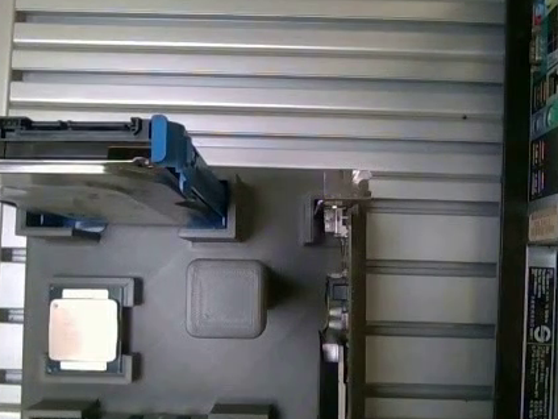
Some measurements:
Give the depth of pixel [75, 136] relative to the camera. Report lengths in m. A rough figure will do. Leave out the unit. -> 0.19
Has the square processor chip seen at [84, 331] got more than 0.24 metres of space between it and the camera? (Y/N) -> Y
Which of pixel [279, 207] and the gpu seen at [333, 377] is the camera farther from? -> pixel [279, 207]
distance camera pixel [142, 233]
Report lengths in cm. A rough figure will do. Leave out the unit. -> 33
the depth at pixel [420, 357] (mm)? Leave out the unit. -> 322
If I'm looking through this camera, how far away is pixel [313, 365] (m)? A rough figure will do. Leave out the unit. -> 0.32
